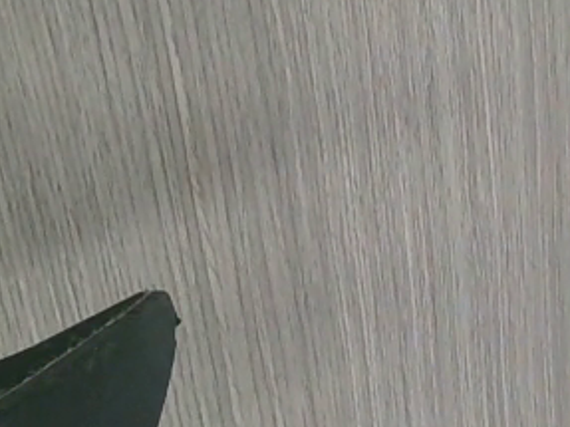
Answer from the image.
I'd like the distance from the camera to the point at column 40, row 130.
21.9 cm
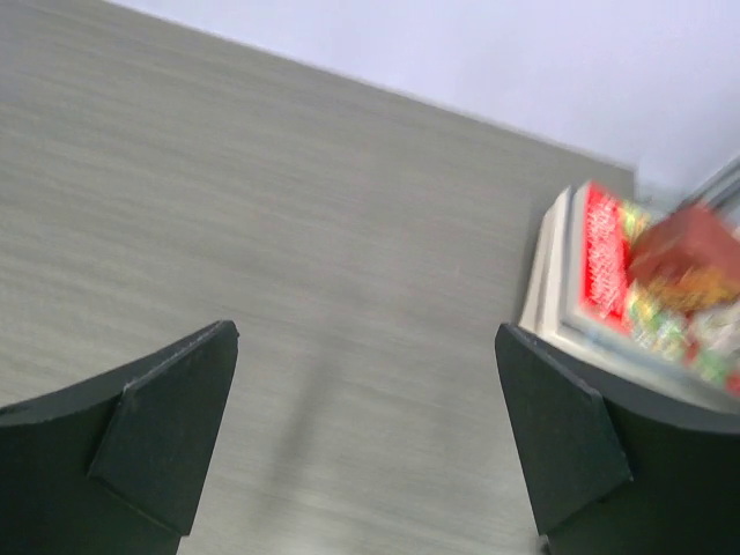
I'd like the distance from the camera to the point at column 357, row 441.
32.6 cm
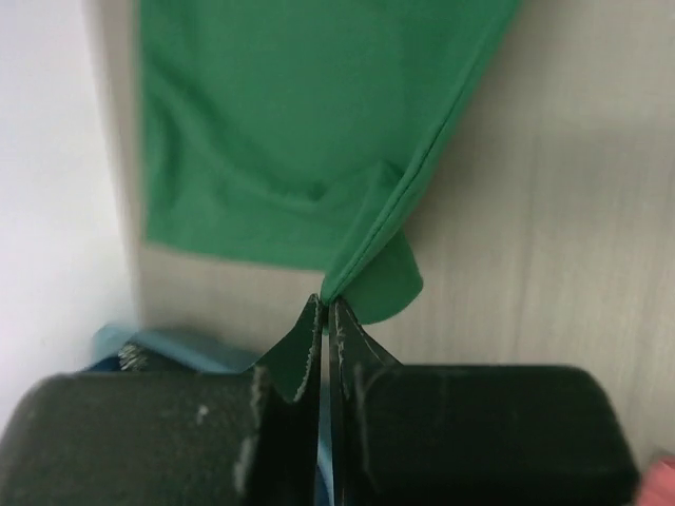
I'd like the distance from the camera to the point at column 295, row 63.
30.4 cm
